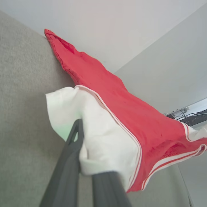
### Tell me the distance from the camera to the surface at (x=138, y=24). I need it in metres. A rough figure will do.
0.54

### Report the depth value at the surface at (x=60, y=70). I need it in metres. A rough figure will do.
0.29

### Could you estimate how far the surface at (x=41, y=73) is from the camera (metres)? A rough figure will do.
0.24

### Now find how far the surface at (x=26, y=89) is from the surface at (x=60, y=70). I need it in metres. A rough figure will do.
0.10

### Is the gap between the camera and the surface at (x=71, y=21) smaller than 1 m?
yep

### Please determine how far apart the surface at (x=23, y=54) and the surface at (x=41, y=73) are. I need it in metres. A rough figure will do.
0.05

